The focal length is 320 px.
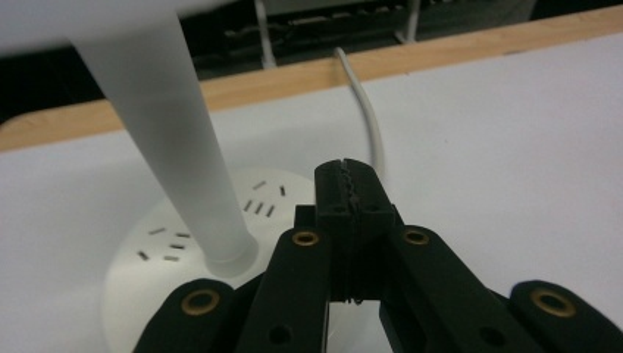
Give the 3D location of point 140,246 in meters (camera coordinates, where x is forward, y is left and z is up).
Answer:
(0.151, 0.082, -0.033)

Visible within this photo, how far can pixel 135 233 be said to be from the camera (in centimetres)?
15.6

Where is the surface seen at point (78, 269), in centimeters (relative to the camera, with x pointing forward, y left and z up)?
(18.3, 13.5, -5.4)

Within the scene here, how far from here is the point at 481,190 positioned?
0.655ft

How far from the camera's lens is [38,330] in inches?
6.31

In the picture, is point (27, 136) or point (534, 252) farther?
point (27, 136)

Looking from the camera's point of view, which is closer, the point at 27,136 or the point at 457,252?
the point at 457,252

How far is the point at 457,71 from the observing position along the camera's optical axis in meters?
0.30

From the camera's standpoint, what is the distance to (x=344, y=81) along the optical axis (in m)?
0.33

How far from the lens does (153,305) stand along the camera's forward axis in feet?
0.44

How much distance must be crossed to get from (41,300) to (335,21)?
1684 millimetres

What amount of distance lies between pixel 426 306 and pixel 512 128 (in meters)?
0.23

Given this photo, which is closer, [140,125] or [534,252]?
[140,125]

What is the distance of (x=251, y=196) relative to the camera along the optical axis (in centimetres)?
17.0

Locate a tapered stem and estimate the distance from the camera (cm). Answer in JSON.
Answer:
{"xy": [169, 138], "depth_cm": 8.9}

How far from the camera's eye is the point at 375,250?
0.08 metres

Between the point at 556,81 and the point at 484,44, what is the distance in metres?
0.11

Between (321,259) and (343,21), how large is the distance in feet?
5.74
